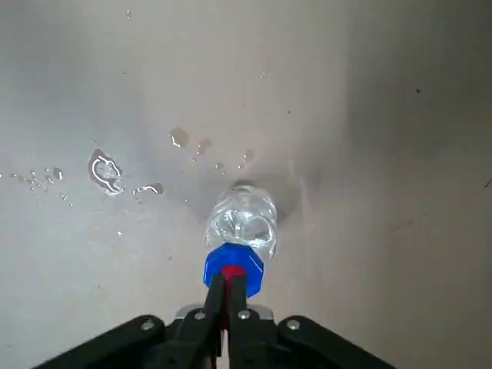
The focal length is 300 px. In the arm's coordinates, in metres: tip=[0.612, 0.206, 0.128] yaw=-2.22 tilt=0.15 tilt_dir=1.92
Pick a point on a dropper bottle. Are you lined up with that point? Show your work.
Dropper bottle: at (239, 230)
Going straight down, the gripper lands at: (241, 245)
Error right in the picture ~ -0.002 m
Error up in the picture ~ 0.009 m
Picture right, in the arm's axes = (cos(yaw), sin(yaw)) = (cos(-2.22), sin(-2.22)) = (-0.605, -0.797)
Picture up, in the arm's axes = (-sin(yaw), cos(yaw)) = (0.797, -0.605)
Move = error right * picture right + error up * picture up = -0.002 * (-0.605, -0.797) + 0.009 * (0.797, -0.605) = (0.008, -0.004) m
Goal = tip + move = (0.612, 0.206) + (0.008, -0.004) = (0.620, 0.202) m
Length of the move = sqrt(0.008**2 + (-0.004)**2) = 0.009 m
Lined up (within 0.02 m)? 0.009 < 0.02, so yes
